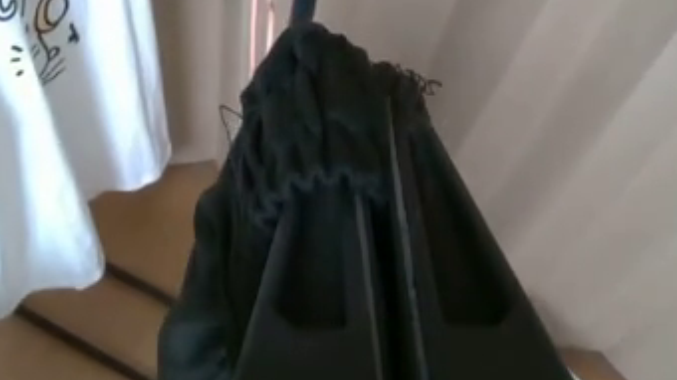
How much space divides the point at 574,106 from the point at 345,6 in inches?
14.69

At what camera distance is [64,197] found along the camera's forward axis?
0.898m

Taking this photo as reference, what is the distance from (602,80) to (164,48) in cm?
77.0

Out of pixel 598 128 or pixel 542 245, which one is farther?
pixel 542 245

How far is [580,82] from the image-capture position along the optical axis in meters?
0.921

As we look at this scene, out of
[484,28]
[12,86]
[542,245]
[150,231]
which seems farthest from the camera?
[150,231]

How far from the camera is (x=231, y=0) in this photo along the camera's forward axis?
41.75 inches

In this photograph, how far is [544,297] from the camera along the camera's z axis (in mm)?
1321

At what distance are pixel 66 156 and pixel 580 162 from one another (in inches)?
29.68

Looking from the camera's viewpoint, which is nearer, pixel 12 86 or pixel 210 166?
pixel 12 86

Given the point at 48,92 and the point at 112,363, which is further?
the point at 112,363

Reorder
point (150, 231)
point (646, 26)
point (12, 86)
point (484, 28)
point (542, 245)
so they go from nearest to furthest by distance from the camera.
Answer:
point (12, 86) → point (646, 26) → point (484, 28) → point (542, 245) → point (150, 231)

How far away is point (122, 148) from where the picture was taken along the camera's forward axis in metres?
0.975

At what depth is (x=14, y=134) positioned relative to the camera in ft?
2.497

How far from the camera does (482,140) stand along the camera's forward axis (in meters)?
1.064

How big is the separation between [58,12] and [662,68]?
0.758 m

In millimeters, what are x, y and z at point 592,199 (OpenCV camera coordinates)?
(414, 15, 1064)

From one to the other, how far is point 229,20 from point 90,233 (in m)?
0.425

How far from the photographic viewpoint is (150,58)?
2.861 ft

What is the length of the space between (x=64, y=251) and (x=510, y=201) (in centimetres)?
74.8

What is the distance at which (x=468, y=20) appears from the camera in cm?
94.8

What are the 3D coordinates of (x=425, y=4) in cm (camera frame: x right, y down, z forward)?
(13.0, -27.6, 95.1)

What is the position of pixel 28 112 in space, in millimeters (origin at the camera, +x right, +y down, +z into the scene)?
(-368, -92, 753)
